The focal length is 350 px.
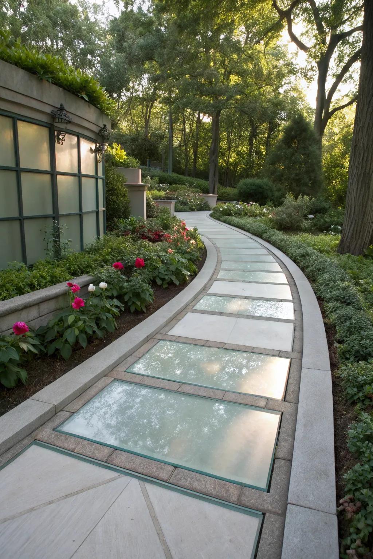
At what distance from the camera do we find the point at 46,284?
4.00m

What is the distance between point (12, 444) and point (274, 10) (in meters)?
14.4

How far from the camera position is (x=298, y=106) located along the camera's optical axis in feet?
101

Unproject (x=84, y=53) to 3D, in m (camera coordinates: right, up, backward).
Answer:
(-7.53, 16.68, -25.69)

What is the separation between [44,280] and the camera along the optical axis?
403 cm

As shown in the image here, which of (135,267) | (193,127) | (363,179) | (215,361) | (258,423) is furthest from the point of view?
(193,127)

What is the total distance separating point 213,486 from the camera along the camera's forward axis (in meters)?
2.01

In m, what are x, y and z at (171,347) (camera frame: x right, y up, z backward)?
(-0.16, -0.73, -3.78)

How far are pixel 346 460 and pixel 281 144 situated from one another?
18663mm

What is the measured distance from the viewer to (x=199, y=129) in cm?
3669

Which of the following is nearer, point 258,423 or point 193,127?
point 258,423

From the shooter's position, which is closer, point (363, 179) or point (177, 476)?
point (177, 476)

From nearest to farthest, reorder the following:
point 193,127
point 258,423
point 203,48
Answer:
point 258,423
point 203,48
point 193,127

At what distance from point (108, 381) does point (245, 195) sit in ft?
63.1

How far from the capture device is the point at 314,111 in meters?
33.8

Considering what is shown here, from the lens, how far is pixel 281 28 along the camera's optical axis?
11078 millimetres

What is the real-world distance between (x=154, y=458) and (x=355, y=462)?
4.05ft

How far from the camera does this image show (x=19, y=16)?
76.1 feet

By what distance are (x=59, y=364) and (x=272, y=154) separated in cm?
1809

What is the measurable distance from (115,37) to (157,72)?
4.22 meters

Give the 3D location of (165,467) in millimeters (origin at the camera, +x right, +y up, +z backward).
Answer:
(-129, -1153, -2141)

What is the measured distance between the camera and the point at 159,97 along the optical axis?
29344 millimetres

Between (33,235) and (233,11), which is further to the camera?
(233,11)
